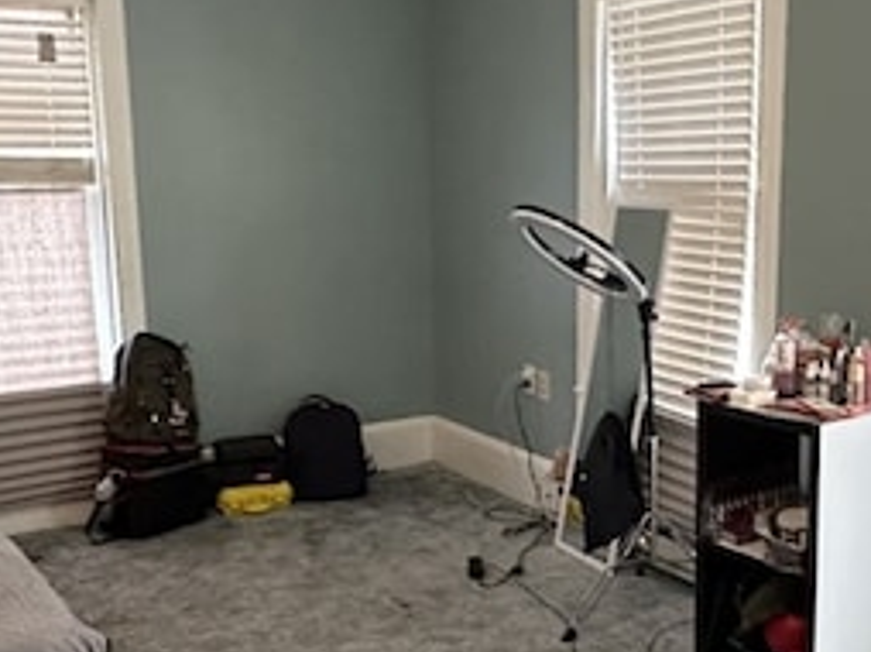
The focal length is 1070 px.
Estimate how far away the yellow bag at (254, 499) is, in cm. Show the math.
Edge pixels: (217, 502), (292, 497)
Physical size ≈ 29.2 cm
Size in the image = √((292 - 217)² + (502 - 497)²) = 75 px
Depth = focal length × physical size / size in the image = 1070 × 29.2 / 75 = 416.6 cm
